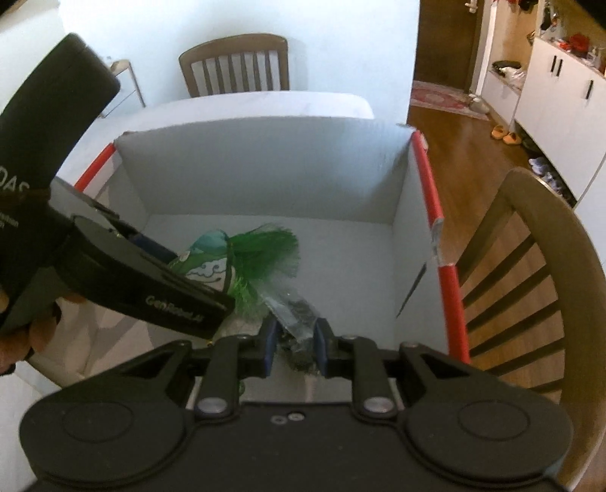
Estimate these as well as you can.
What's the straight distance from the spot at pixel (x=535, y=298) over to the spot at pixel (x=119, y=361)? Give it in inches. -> 55.3 in
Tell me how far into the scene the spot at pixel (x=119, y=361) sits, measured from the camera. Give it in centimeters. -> 20.0 cm
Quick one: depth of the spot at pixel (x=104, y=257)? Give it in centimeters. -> 8.8 cm
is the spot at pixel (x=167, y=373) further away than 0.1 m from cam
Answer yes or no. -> no
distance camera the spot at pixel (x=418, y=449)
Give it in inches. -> 1.6 in
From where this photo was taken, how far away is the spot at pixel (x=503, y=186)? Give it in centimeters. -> 33.8 cm
